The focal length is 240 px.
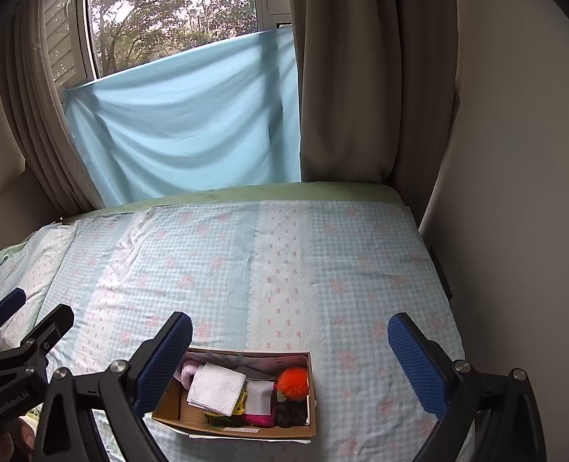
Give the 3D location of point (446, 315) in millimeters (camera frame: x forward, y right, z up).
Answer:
(486, 421, -211)

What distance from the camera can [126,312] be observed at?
0.59 metres

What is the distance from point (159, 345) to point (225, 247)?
0.67 metres

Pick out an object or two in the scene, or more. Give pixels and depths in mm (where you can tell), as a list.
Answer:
- white cloth (217, 389): 374 mm
- box (171, 416): 350 mm
- wall (521, 216)
- curtains (346, 99): 712 mm
- bedspread (288, 255): 700 mm

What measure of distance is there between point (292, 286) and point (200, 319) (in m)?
0.26

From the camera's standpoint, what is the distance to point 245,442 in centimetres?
34.3

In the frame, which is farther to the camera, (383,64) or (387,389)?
(383,64)

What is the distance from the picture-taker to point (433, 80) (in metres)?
0.58

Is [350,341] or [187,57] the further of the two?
[187,57]

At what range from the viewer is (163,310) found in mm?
591

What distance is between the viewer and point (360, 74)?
0.63 m

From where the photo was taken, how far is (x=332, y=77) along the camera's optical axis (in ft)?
2.20

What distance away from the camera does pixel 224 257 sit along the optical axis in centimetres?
71.3

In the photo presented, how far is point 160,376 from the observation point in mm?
73

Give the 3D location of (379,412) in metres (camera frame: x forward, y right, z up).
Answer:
(0.363, 0.201, -0.376)

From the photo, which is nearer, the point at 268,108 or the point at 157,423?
the point at 157,423

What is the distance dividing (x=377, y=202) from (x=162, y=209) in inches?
33.56

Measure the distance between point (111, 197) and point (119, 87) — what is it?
2.298ft
